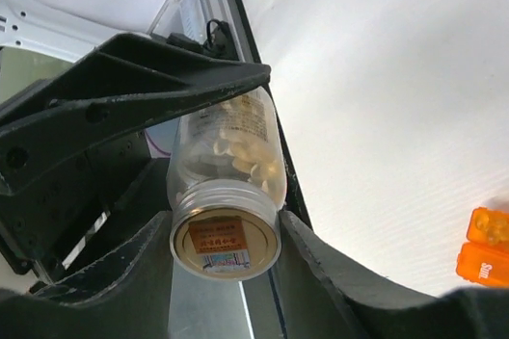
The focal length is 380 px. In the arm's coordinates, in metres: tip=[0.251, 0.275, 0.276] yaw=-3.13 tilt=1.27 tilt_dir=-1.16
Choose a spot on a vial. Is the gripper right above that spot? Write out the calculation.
Vial: at (227, 174)
Going straight down, the gripper lands at: (470, 230)
Error right in the picture ≈ 0.010 m (measured parallel to the ground, though from here the point appears left of the landing spot)
Error up in the picture ≈ 0.014 m
Picture right, in the arm's axes = (cos(yaw), sin(yaw)) = (cos(-3.13), sin(-3.13)) = (-1.000, -0.012)
Picture up, in the arm's axes = (-sin(yaw), cos(yaw)) = (0.012, -1.000)
Move = error right · picture right + error up · picture up = 0.010 · (-1.000, -0.012) + 0.014 · (0.012, -1.000) = (-0.010, -0.014) m
Target = tip + move = (0.251, 0.275) + (-0.010, -0.014) = (0.241, 0.261) m
Length of the move = √((-0.010)² + (-0.014)²) = 0.017 m
Lined up (within 0.02 m)? 0.017 < 0.02, so yes
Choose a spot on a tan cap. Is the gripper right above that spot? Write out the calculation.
Tan cap: at (225, 244)
Going straight down, the gripper lands at: (470, 230)
Error right in the picture ≈ 0.010 m (measured parallel to the ground, though from here the point appears left of the landing spot)
Error up in the picture ≈ -0.011 m
Picture right, in the arm's axes = (cos(yaw), sin(yaw)) = (cos(-3.13), sin(-3.13)) = (-1.000, -0.012)
Picture up, in the arm's axes = (-sin(yaw), cos(yaw)) = (0.012, -1.000)
Move = error right · picture right + error up · picture up = 0.010 · (-1.000, -0.012) + (-0.011) · (0.012, -1.000) = (-0.010, 0.011) m
Target = tip + move = (0.251, 0.275) + (-0.010, 0.011) = (0.241, 0.286) m
Length of the move = √((-0.010)² + 0.011²) = 0.015 m
Lined up (within 0.02 m)? 0.015 < 0.02, so yes
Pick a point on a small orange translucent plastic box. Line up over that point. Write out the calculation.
Small orange translucent plastic box: at (495, 259)
Going straight down, the gripper lands at: (470, 230)
Error right in the picture ≈ 0.016 m
Error up in the picture ≈ -0.023 m
Picture right, in the arm's axes = (cos(yaw), sin(yaw)) = (cos(-3.13), sin(-3.13)) = (-1.000, -0.012)
Picture up, in the arm's axes = (-sin(yaw), cos(yaw)) = (0.012, -1.000)
Move = error right · picture right + error up · picture up = 0.016 · (-1.000, -0.012) + (-0.023) · (0.012, -1.000) = (-0.016, 0.023) m
Target = tip + move = (0.251, 0.275) + (-0.016, 0.023) = (0.235, 0.298) m
Length of the move = √((-0.016)² + 0.023²) = 0.028 m
Lined up before moving (within 0.02 m)? 0.028 ≥ 0.02, so no
